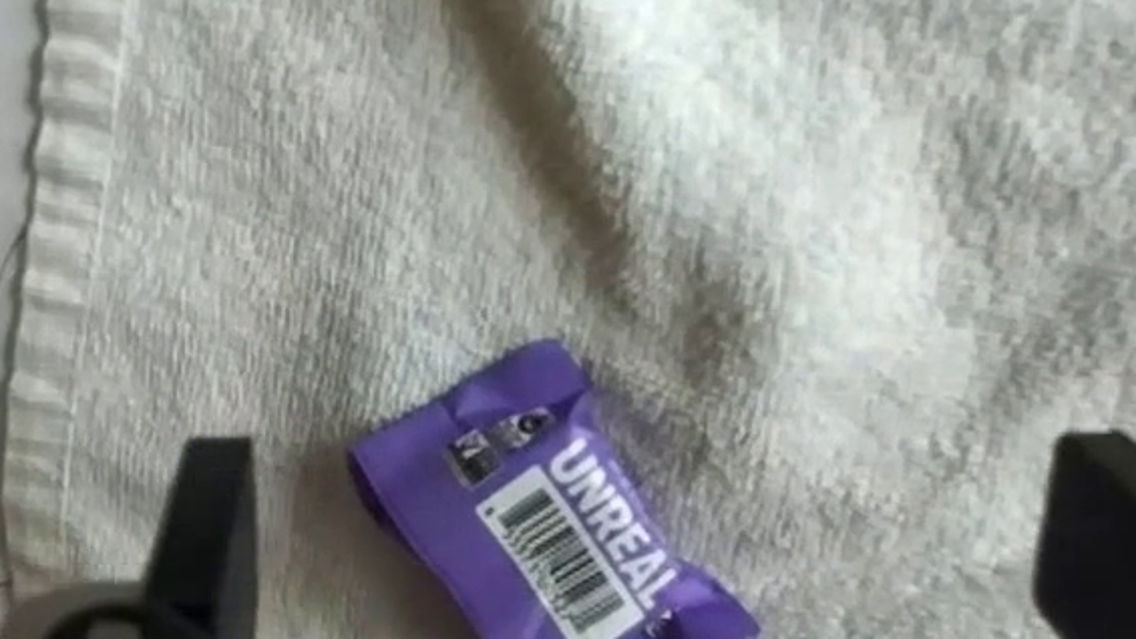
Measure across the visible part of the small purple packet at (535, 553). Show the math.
Physical size: about 3.7 cm
Edges: (460, 605), (633, 488)
Size in pixels = sqrt((633 - 460)^2 + (605 - 488)^2) = 209 px
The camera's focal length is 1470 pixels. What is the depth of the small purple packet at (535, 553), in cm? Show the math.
Depth = focal length * physical size / size in pixels = 1470 * 3.7 / 209 = 26.0 cm
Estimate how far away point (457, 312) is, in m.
0.268
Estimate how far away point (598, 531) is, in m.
0.260
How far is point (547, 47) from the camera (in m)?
0.241
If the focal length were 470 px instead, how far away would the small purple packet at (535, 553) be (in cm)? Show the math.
Depth = focal length * physical size / size in pixels = 470 * 3.7 / 209 = 8.3 cm
